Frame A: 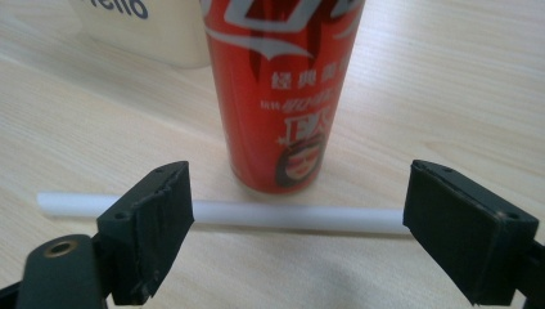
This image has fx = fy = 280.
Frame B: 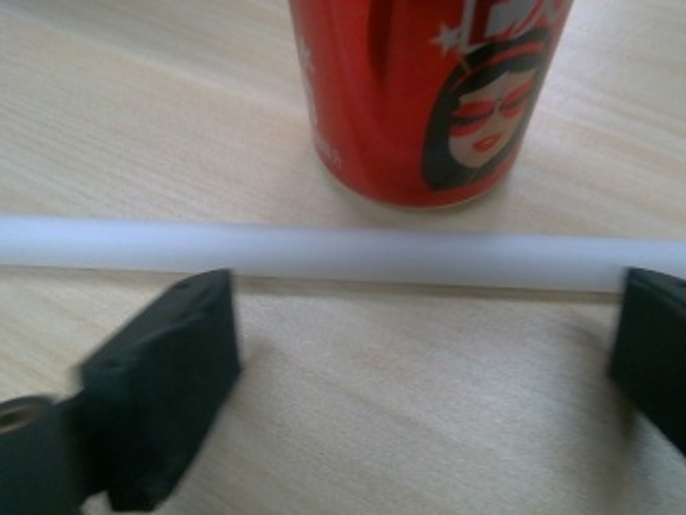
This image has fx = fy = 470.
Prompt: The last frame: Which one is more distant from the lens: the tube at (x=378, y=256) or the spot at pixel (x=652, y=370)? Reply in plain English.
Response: the tube at (x=378, y=256)

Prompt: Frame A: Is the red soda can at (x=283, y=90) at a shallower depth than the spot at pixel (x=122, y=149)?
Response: Yes

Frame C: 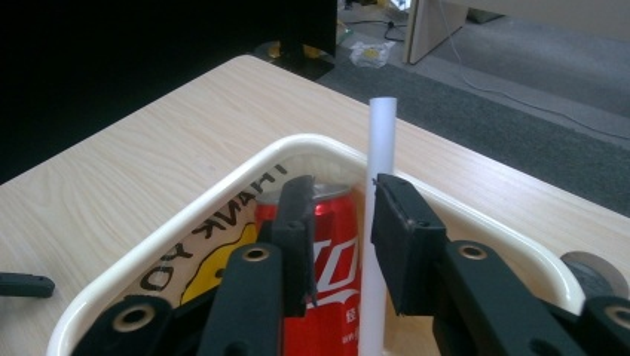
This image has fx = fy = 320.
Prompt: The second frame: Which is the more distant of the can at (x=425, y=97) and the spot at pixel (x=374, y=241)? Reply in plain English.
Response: The spot at pixel (x=374, y=241) is more distant.

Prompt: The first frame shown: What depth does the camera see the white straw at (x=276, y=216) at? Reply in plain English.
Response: 6.0 in.

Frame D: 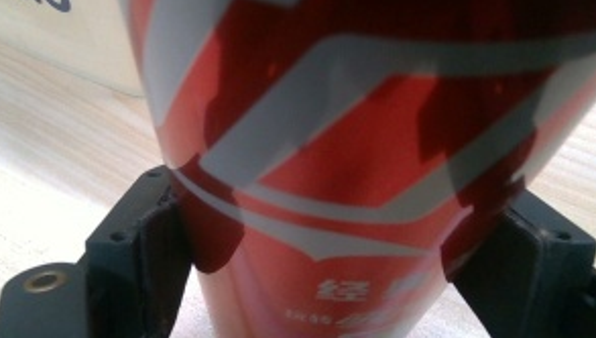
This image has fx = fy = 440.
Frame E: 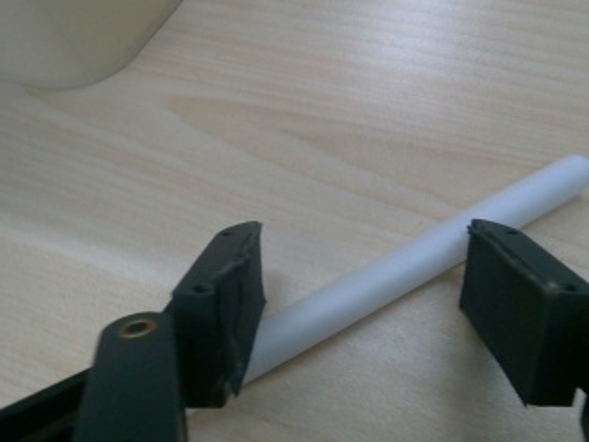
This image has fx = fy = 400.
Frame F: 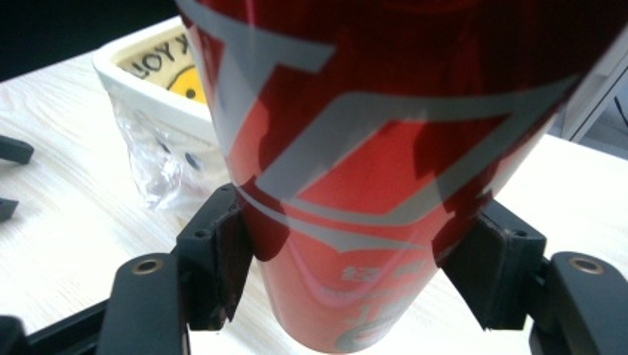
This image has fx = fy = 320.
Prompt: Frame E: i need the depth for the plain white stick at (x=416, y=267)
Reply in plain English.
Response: Depth: 4.1 in.

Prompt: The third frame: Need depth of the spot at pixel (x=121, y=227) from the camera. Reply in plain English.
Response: It's roughly 13.0 in from the lens.

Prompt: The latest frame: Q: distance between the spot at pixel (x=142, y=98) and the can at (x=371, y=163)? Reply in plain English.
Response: Around 6.7 in.

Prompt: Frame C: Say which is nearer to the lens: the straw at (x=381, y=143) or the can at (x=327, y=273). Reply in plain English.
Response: The nearer one is the straw.

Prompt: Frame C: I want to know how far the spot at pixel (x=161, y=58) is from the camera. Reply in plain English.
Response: The depth is 35.2 in.

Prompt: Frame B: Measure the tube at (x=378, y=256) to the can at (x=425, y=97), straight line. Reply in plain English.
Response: Best guess: 1.7 in.

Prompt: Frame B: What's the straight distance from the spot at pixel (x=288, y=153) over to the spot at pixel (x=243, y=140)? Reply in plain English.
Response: That's roughly 0.6 in.

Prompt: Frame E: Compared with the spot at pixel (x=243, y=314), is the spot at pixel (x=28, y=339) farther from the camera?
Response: Yes

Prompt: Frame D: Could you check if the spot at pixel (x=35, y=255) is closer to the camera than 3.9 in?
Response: No

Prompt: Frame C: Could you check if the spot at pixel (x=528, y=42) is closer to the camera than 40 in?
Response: No

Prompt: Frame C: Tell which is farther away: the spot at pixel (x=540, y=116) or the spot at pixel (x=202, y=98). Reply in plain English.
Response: The spot at pixel (x=540, y=116) is more distant.

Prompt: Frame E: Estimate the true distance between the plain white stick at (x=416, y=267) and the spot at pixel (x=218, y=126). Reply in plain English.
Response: I get 3.3 in.

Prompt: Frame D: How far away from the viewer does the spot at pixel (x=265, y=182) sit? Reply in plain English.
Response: About 2.1 in from the camera.

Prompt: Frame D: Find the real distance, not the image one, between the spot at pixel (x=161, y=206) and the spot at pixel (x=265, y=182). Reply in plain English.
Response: Around 1.3 in.

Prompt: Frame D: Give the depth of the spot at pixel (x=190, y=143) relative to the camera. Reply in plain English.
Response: Looks like 2.1 in.

